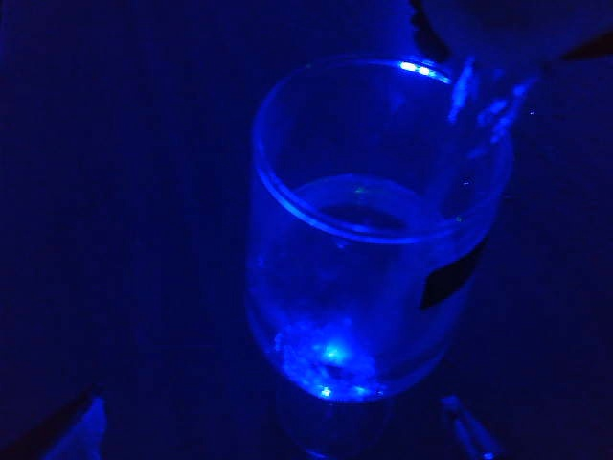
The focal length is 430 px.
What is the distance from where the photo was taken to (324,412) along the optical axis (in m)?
0.274

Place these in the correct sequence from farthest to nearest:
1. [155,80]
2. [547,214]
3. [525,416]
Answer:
[155,80] > [547,214] > [525,416]

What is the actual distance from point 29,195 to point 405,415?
13.93 inches

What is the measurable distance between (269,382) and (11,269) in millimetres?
223

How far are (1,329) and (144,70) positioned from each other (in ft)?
0.967

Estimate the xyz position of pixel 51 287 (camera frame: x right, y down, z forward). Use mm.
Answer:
(-198, 43, 328)

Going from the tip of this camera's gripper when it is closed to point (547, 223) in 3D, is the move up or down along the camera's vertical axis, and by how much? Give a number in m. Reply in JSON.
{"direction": "up", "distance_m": 0.044}

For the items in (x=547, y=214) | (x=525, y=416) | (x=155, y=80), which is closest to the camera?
(x=525, y=416)

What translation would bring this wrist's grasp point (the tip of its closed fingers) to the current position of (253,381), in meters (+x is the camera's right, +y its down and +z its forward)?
(-0.031, 0.061, 0.191)

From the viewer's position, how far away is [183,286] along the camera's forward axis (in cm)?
32.6

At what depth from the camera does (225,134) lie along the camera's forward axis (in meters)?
0.416

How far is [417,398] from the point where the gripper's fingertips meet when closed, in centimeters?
21.0

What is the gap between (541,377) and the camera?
28.5cm

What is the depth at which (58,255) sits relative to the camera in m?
0.344

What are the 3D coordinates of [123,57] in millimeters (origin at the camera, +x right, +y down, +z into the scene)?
(-213, -194, 486)

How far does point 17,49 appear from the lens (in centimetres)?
49.9

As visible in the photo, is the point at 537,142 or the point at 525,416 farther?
the point at 537,142

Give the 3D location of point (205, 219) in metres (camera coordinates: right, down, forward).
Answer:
(-0.091, -0.009, 0.360)

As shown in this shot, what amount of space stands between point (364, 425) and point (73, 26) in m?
0.548

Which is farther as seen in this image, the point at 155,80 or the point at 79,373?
the point at 155,80

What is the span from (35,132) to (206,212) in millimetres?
203

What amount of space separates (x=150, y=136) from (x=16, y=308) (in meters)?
0.186

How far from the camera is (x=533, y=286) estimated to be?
321 mm

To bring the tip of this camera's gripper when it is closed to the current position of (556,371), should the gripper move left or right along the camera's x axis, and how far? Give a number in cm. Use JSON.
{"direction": "right", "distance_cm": 16.7}

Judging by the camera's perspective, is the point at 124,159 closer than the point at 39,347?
No

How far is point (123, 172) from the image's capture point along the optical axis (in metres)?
0.391

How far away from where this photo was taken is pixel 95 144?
1.350 ft
